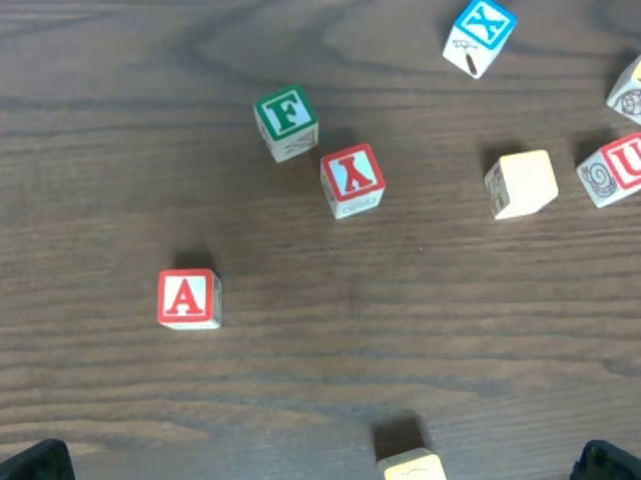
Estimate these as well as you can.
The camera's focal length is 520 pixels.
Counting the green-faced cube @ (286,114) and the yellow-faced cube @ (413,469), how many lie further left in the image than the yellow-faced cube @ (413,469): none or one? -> One
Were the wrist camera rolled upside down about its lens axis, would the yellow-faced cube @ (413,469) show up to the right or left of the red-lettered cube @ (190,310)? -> Left
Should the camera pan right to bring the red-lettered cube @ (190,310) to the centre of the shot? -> No
